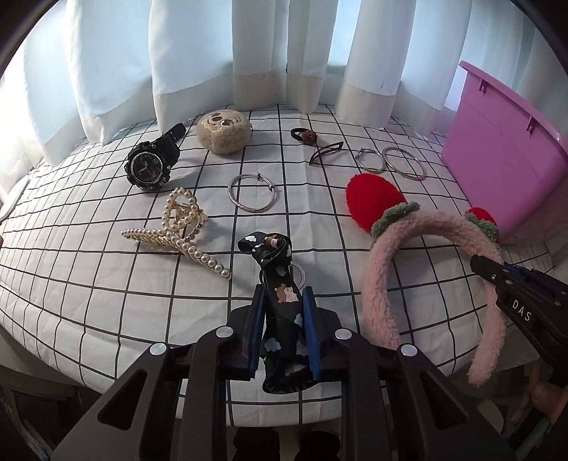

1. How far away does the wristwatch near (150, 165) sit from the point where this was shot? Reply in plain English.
193 mm or so.
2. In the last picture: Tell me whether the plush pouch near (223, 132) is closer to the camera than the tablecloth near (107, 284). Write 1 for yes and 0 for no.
0
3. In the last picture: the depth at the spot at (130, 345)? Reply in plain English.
I'd estimate 123 mm.
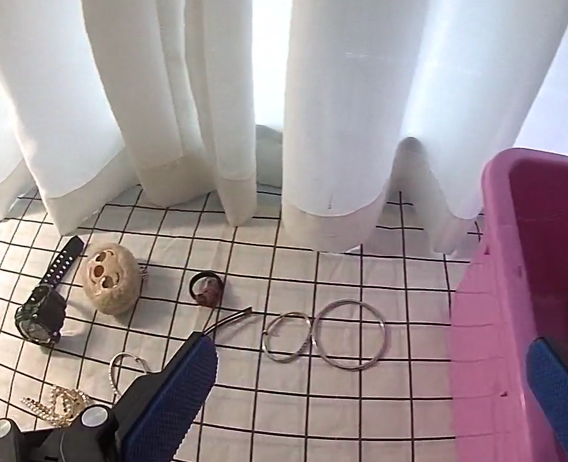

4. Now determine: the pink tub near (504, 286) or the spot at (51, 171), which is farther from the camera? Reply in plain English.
I think the spot at (51, 171).
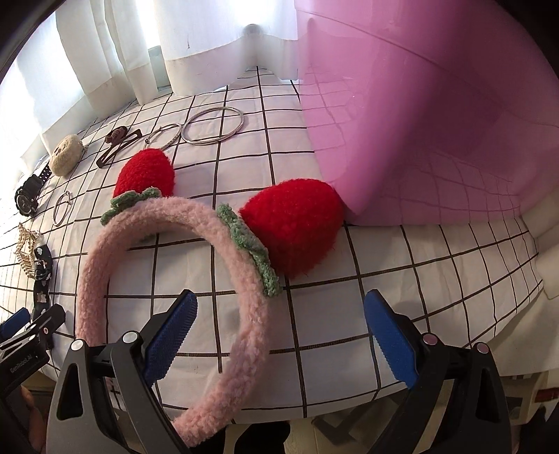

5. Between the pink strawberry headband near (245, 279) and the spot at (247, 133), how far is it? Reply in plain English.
About 158 mm apart.
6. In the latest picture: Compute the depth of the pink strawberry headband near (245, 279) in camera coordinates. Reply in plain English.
Around 103 mm.
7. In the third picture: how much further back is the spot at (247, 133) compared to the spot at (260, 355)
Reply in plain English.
About 107 mm.
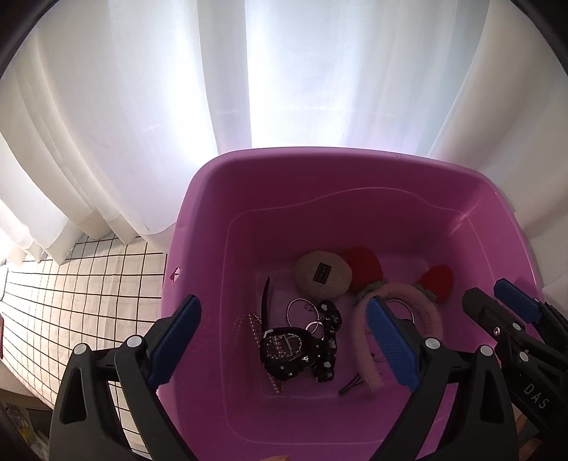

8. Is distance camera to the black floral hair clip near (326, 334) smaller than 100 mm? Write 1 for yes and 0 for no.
0
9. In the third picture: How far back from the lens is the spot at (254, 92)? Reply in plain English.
Close to 241 mm.
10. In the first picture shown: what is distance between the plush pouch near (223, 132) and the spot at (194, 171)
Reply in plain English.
~57 mm
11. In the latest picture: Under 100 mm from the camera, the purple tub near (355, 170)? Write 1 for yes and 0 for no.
0
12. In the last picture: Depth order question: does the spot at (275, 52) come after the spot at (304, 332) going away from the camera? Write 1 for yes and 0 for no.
0
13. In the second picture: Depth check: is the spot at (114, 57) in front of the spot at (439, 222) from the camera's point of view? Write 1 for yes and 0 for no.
1
